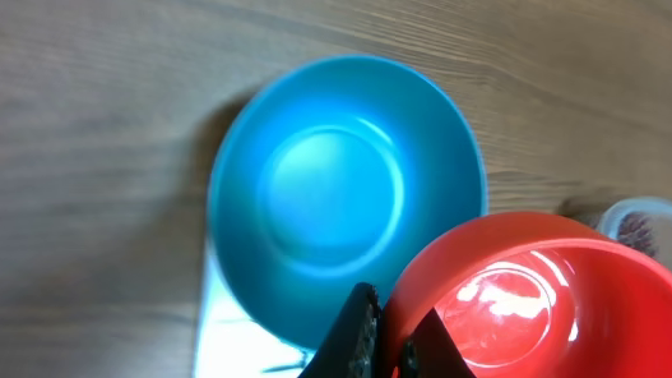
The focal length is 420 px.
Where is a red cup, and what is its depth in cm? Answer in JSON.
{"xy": [569, 313], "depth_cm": 11.1}
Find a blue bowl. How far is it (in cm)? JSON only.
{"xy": [348, 176], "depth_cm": 29.6}
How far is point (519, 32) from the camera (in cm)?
43.7
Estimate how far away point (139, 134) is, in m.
0.268
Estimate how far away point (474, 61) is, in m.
0.406
